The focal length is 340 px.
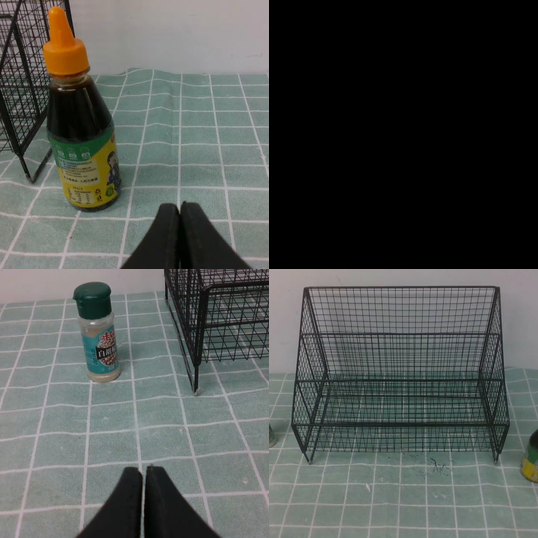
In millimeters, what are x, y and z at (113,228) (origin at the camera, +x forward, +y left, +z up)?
(305, 18, -84)

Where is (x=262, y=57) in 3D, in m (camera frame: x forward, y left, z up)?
(0.557, -0.214, 0.129)

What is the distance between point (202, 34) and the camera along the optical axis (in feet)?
1.787

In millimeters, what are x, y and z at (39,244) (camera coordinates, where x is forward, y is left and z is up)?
(295, 80, -94)

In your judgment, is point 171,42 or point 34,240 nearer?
point 34,240

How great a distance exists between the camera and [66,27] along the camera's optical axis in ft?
0.827

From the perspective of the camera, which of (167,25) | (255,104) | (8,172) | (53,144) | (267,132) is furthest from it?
(167,25)

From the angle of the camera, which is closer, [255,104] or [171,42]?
[255,104]

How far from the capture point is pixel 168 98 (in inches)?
19.81

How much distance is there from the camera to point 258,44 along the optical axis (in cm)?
54.4

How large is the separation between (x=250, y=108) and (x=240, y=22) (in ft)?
0.490

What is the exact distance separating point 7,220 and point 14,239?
0.079 ft

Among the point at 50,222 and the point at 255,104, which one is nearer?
the point at 50,222

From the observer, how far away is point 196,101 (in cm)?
49.7

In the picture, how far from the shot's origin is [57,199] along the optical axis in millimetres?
340

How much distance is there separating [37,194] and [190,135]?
0.192 m

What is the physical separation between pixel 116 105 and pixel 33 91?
0.144m

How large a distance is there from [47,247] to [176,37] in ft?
1.276

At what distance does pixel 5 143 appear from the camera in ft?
1.411

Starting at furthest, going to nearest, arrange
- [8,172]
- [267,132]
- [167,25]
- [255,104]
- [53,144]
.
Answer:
[167,25] > [255,104] > [267,132] > [8,172] > [53,144]

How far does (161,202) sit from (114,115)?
0.595ft

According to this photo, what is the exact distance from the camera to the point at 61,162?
293 millimetres

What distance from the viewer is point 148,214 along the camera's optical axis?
31.5 cm
